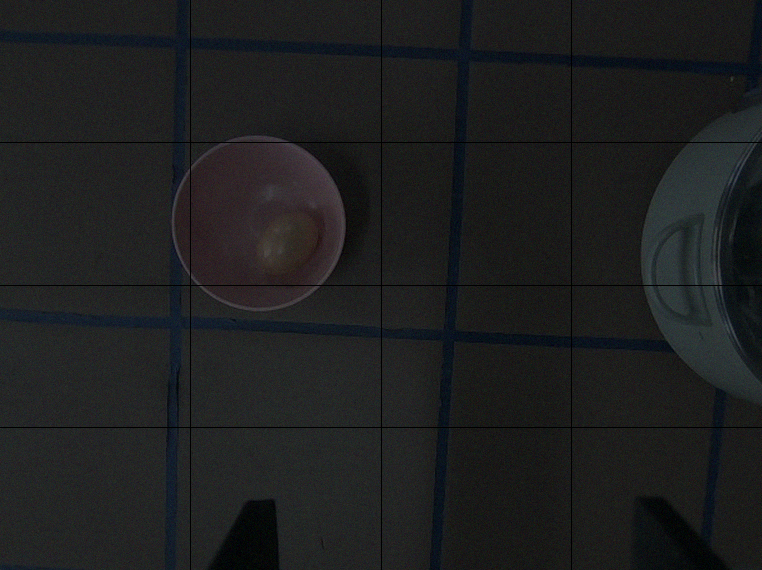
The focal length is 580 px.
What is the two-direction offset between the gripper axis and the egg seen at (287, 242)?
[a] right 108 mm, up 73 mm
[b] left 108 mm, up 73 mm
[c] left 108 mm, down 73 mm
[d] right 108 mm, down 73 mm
b
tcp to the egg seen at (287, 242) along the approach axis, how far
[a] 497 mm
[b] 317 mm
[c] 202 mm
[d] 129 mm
b
